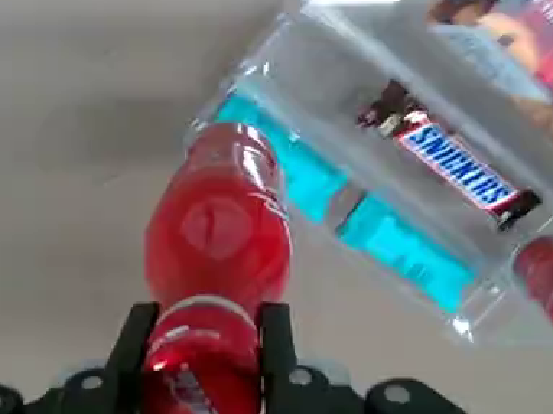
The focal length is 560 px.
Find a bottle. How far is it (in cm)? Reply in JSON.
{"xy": [218, 237], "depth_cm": 16.8}
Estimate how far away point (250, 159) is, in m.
0.213
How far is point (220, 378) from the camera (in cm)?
11.9
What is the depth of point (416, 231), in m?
0.466
